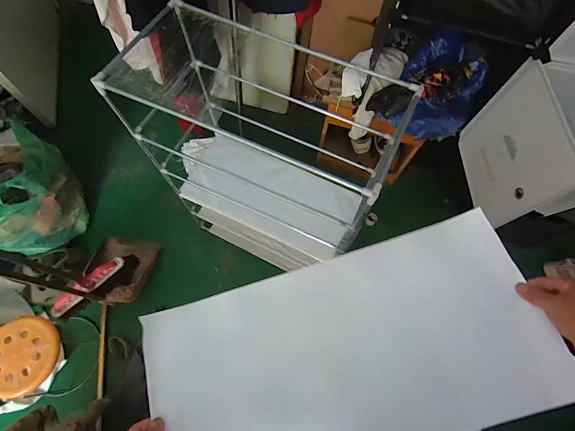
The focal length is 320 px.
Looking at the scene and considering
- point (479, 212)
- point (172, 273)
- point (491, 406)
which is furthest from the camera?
point (172, 273)

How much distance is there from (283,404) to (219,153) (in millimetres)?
969

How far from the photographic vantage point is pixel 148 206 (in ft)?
5.227

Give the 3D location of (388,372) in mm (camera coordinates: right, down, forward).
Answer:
(162, 252, 514)

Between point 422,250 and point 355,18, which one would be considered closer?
point 422,250

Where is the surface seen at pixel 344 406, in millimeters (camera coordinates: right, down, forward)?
(89, 295, 496)

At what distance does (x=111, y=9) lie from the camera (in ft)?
3.759

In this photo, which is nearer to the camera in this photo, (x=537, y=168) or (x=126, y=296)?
(x=537, y=168)

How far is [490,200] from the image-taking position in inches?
36.45

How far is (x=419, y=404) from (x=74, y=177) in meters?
1.527

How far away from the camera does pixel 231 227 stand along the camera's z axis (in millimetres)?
1284

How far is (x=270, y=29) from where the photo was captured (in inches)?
52.49

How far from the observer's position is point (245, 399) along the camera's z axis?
496 millimetres

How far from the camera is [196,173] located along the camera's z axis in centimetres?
113.2

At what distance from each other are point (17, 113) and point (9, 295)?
101.8 cm

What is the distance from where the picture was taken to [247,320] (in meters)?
0.529

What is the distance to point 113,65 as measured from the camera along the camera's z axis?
0.643m

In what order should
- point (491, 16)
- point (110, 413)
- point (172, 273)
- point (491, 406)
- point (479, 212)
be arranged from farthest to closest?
point (172, 273), point (110, 413), point (491, 16), point (479, 212), point (491, 406)

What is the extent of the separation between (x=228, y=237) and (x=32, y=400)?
929mm

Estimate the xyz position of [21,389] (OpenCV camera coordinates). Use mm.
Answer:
(-860, 563, 1061)

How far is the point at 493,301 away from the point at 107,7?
1422mm

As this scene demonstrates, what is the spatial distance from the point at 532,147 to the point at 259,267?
113.3 centimetres
